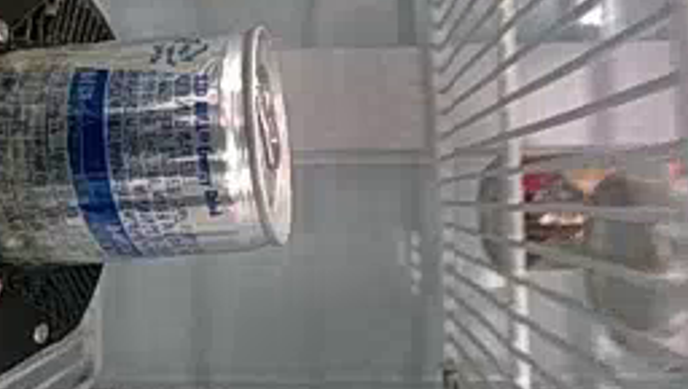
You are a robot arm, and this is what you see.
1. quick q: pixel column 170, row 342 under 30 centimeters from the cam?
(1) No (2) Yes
1
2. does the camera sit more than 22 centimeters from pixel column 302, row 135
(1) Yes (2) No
1
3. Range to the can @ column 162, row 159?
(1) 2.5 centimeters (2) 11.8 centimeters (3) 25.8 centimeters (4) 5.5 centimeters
2
